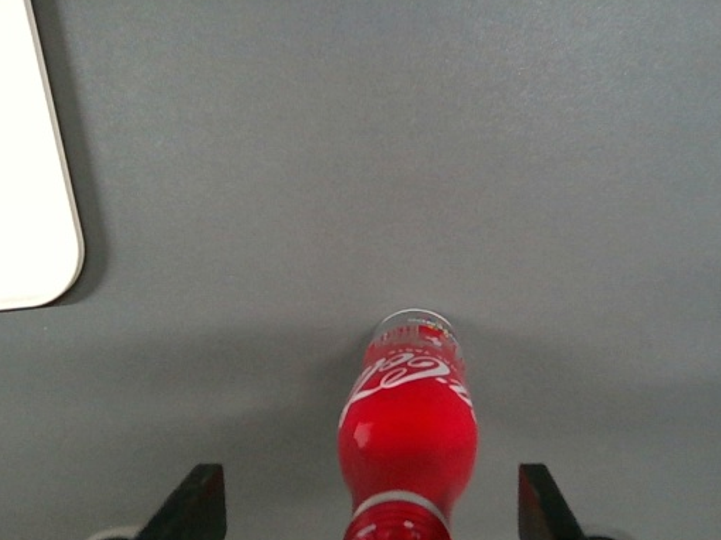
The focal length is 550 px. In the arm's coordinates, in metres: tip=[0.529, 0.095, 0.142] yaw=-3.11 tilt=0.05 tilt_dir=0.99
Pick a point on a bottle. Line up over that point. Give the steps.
Bottle: at (409, 438)
Where the gripper would land: (365, 477)
Gap right in the image ≈ 0.012 m
Gap up in the image ≈ 0.009 m
Image right, in the arm's axes = (cos(yaw), sin(yaw)) = (cos(-3.11), sin(-3.11)) = (-1.000, -0.032)
Image up, in the arm's axes = (-sin(yaw), cos(yaw)) = (0.032, -1.000)
Move = gap right × image right + gap up × image up = 0.012 × (-1.000, -0.032) + 0.009 × (0.032, -1.000) = (-0.012, -0.009) m
Target = tip + move = (0.529, 0.095) + (-0.012, -0.009) = (0.517, 0.086) m
Length of the move = √((-0.012)² + (-0.009)²) = 0.015 m
Lined up before moving (within 0.02 m)? 0.015 < 0.02, so yes
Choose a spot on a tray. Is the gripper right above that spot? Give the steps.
Tray: at (3, 163)
Where the gripper would land: (365, 477)
Gap right in the image ≈ -0.196 m
Gap up in the image ≈ 0.100 m
Image right, in the arm's axes = (cos(yaw), sin(yaw)) = (cos(-3.11), sin(-3.11)) = (-1.000, -0.032)
Image up, in the arm's axes = (-sin(yaw), cos(yaw)) = (0.032, -1.000)
Move = gap right × image right + gap up × image up = -0.196 × (-1.000, -0.032) + 0.100 × (0.032, -1.000) = (0.199, -0.094) m
Target = tip + move = (0.529, 0.095) + (0.199, -0.094) = (0.728, 0.001) m
Length of the move = √(0.199² + (-0.094)²) = 0.220 m
Lined up (within 0.02 m)? 0.220 ≥ 0.02, so no
